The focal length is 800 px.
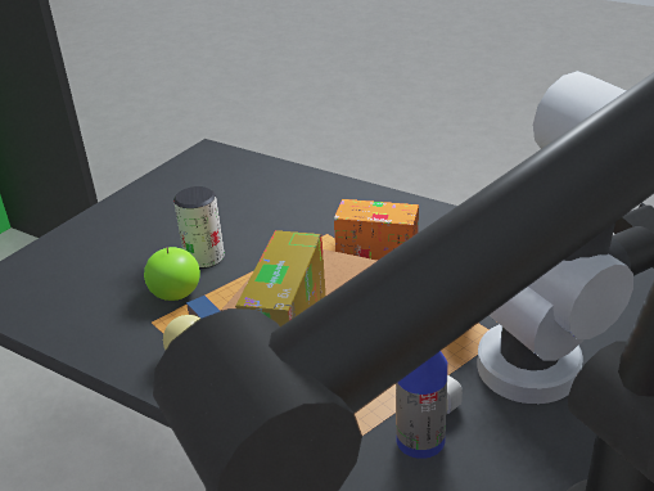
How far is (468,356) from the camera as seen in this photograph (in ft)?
3.657

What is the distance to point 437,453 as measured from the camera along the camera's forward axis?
97.2 centimetres

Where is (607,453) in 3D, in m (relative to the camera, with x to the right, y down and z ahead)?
(0.268, 0.198, 0.757)

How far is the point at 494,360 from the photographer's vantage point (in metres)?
1.053

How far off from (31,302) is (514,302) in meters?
0.753

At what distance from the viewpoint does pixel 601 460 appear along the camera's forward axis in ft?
2.524

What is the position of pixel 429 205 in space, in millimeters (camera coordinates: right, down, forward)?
(188, -74, 1464)

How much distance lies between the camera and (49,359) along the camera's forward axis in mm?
1170

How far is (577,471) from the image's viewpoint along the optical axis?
93.7 cm

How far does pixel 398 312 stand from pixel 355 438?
3.04 inches

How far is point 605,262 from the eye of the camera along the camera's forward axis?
92.4 cm

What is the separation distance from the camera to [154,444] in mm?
2128

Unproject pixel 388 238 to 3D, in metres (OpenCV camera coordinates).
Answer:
(0.100, -0.011, 1.292)

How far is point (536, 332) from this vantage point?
0.954 m

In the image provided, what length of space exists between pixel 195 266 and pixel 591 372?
67.7 cm

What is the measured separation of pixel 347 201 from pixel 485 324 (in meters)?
0.321
